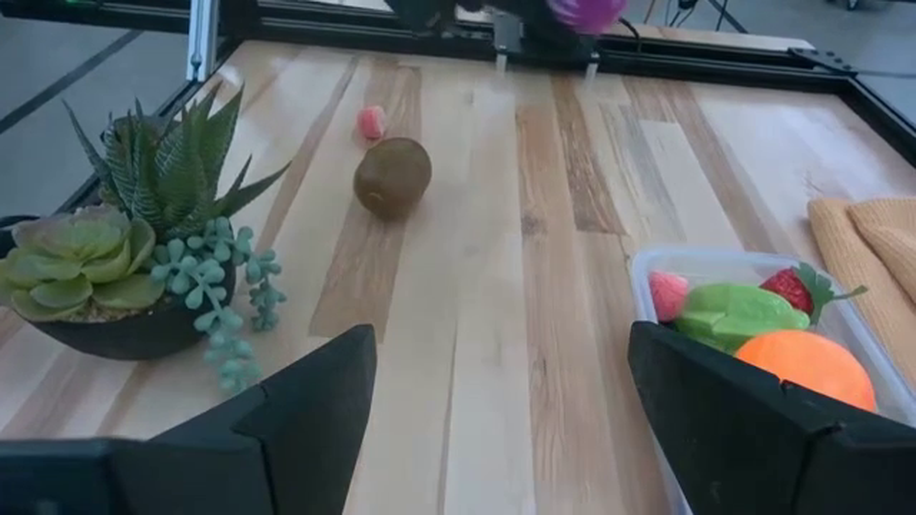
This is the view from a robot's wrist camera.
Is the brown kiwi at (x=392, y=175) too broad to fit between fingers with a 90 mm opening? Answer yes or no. No
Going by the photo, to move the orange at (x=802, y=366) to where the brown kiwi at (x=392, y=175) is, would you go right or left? Left
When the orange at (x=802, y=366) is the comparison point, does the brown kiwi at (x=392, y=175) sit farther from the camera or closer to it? Farther
